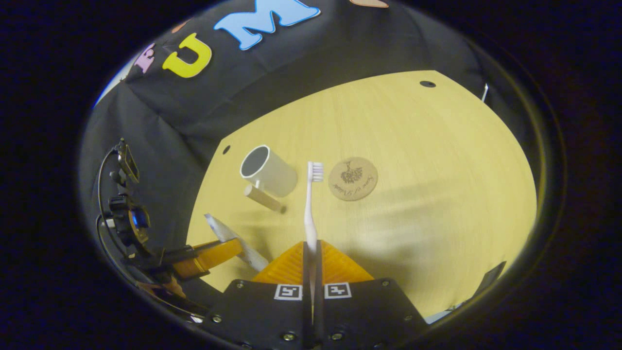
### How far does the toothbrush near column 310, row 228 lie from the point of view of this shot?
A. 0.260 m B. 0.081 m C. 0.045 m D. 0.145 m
D

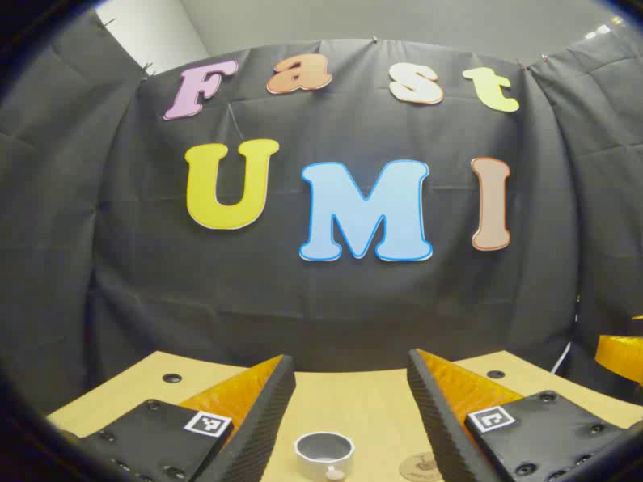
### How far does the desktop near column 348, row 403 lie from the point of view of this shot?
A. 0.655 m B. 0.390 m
B

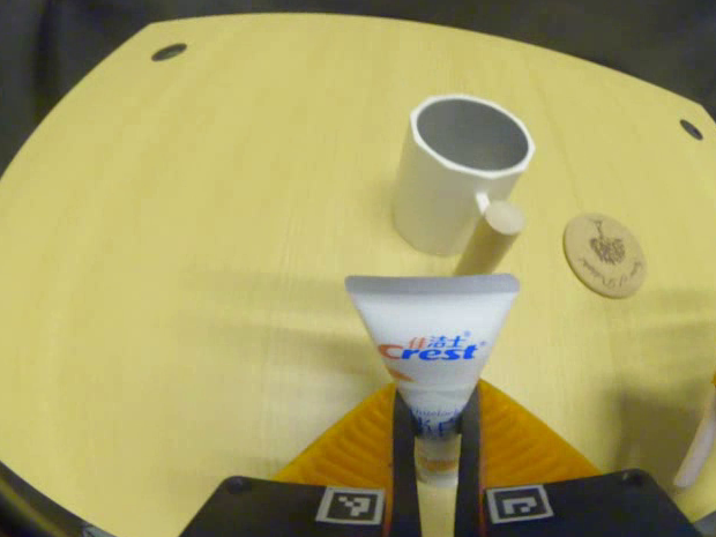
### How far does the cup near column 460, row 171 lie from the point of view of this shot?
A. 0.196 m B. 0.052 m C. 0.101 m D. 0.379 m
A

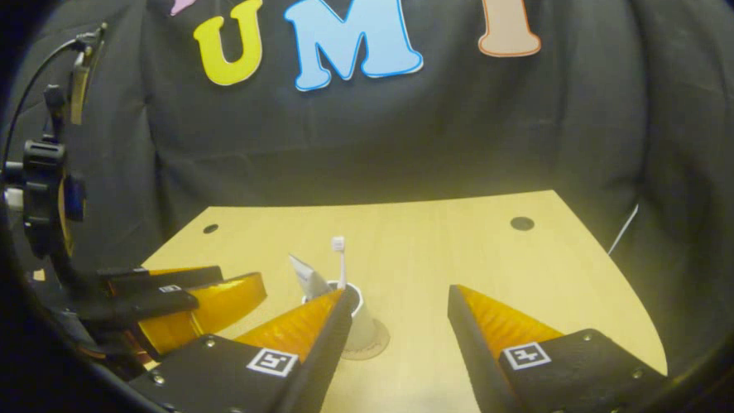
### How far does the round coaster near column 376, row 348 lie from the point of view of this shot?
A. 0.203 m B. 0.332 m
B

